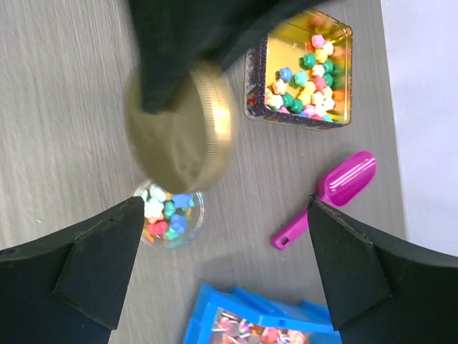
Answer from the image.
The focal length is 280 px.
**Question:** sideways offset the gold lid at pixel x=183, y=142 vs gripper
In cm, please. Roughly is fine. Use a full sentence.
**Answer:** With respect to the gripper tips, the lateral displacement of the gold lid at pixel x=183, y=142 is 2 cm left.

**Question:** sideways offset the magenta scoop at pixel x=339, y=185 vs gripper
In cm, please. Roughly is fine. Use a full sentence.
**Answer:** With respect to the gripper tips, the lateral displacement of the magenta scoop at pixel x=339, y=185 is 18 cm right.

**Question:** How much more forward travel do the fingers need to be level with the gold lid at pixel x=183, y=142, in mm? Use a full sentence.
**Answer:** Along the gripper's pointing direction, the gold lid at pixel x=183, y=142 lies ahead of the fingertips by 23 mm.

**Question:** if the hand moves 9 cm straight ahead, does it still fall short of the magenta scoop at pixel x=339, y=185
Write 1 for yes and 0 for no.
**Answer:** 1

